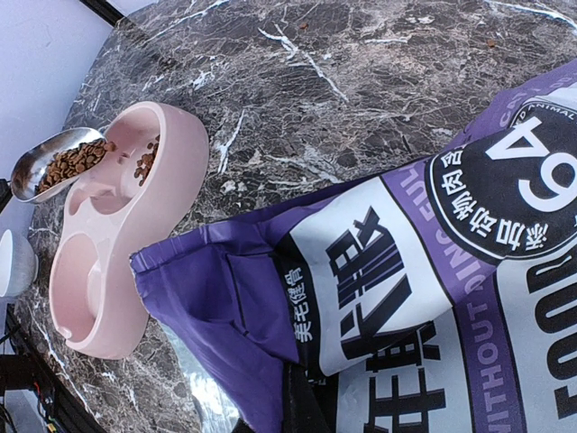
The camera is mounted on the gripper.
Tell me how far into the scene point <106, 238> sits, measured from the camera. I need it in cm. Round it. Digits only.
27
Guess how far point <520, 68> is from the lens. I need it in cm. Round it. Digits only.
19
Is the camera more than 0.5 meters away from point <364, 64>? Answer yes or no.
No.
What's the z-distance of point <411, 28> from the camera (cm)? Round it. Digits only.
24
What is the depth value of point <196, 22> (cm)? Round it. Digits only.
39
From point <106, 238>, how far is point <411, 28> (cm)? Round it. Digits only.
36
